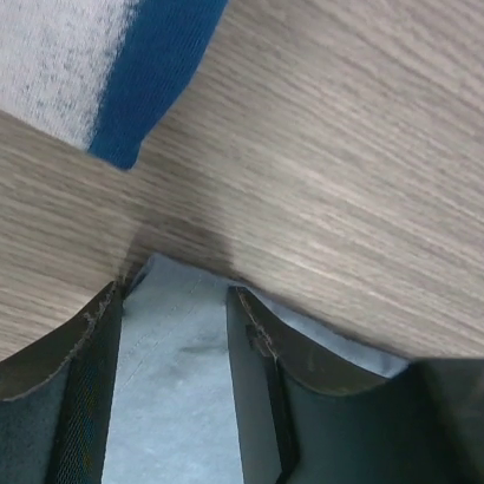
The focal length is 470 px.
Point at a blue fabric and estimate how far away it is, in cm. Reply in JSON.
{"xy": [175, 21], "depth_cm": 9.0}
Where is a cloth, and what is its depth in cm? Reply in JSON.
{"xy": [171, 457], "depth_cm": 19.6}
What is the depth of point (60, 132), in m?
0.106
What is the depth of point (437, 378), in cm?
3.6
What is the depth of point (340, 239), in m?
0.153
